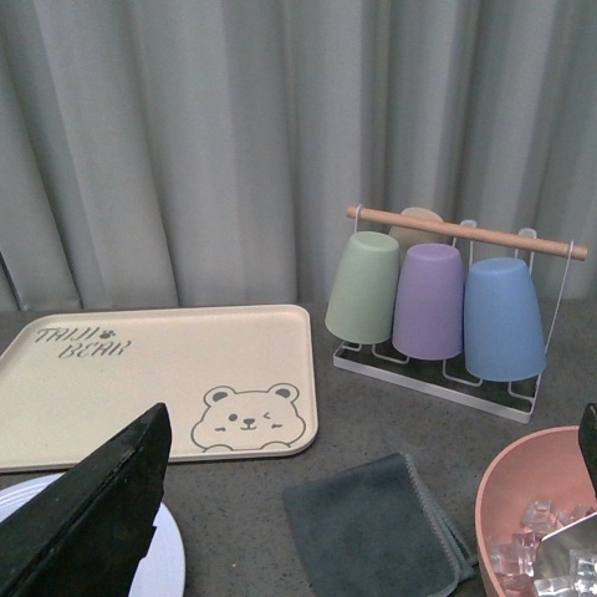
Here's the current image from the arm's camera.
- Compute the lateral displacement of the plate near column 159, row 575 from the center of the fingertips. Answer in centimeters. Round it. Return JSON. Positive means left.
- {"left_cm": 13}
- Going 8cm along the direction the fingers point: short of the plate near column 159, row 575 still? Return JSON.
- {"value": true}
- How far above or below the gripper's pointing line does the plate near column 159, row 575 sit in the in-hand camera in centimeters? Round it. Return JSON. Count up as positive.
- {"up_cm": -28}
